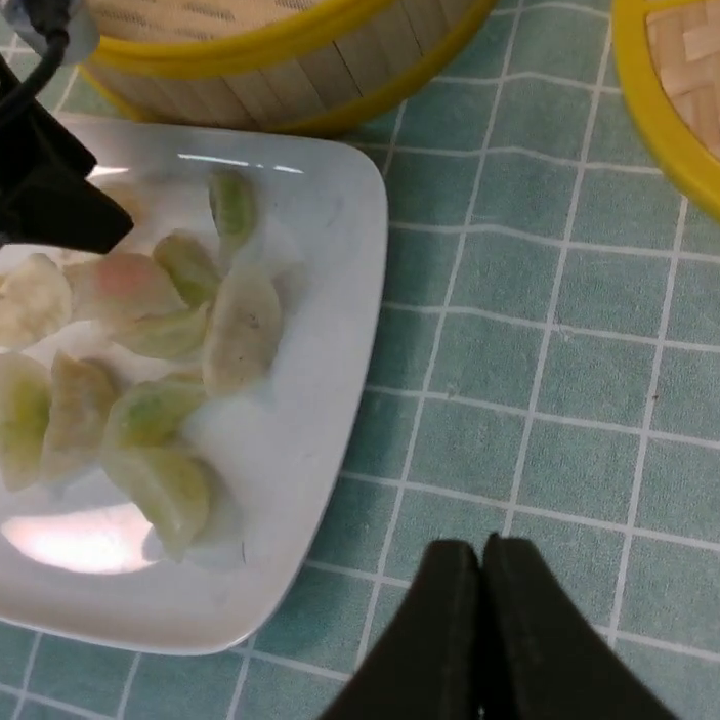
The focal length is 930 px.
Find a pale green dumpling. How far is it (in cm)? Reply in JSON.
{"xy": [15, 373], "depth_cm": 43.4}
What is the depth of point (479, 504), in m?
0.383
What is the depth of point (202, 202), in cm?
45.9
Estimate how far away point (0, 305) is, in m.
0.451
